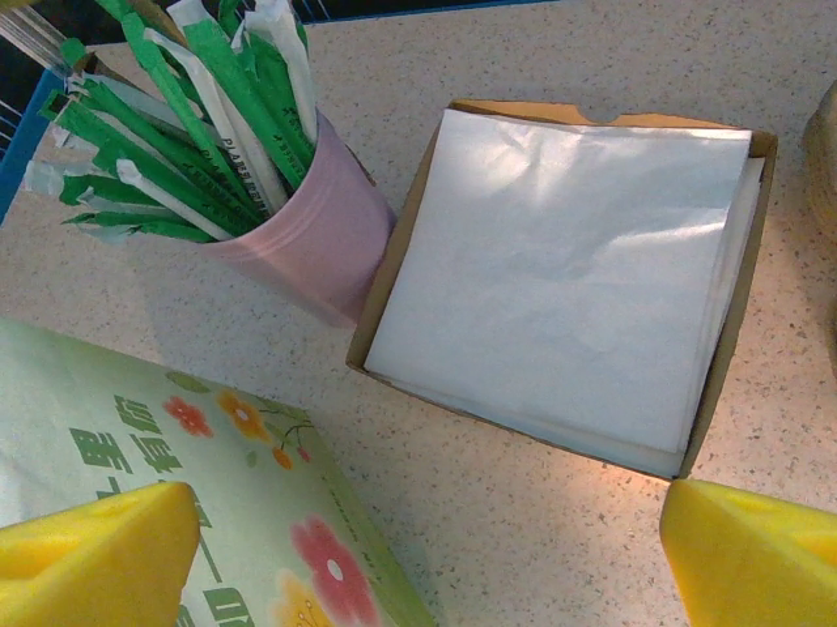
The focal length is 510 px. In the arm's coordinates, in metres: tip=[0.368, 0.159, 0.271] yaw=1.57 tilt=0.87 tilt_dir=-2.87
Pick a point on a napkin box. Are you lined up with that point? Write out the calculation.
Napkin box: at (536, 111)
Going straight down, the gripper lands at: (553, 511)
Offset right in the image ≈ 0.020 m (measured in the arm's xy plane; from this camera angle, the point appears left of the landing spot)
Offset up in the image ≈ 0.263 m
Image right, in the arm's axes = (cos(yaw), sin(yaw)) = (cos(1.57), sin(1.57)) = (0.001, 1.000)
Image up, in the arm's axes = (-sin(yaw), cos(yaw)) = (-1.000, 0.001)
Move = offset right * image right + offset up * image up = 0.020 * (0.001, 1.000) + 0.263 * (-1.000, 0.001) = (-0.263, 0.020) m
New position = tip + move = (0.368, 0.159) + (-0.263, 0.020) = (0.105, 0.179) m
Distance to move = sqrt((-0.263)^2 + 0.020^2) = 0.264 m
Lined up (within 0.02 m)? 0.264 >= 0.02, so no
